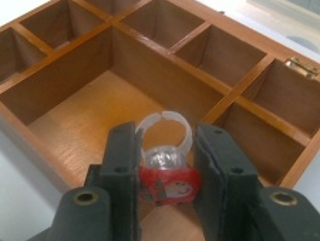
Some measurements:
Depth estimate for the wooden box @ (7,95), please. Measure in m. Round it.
Approximately 0.22 metres
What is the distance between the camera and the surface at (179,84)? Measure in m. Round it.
Approximately 0.26 metres
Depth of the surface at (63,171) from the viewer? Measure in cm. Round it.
Approximately 18 centimetres
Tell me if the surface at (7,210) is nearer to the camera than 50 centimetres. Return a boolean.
True
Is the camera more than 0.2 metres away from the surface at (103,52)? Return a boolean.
True
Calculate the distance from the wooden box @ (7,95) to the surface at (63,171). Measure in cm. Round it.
Approximately 8 centimetres
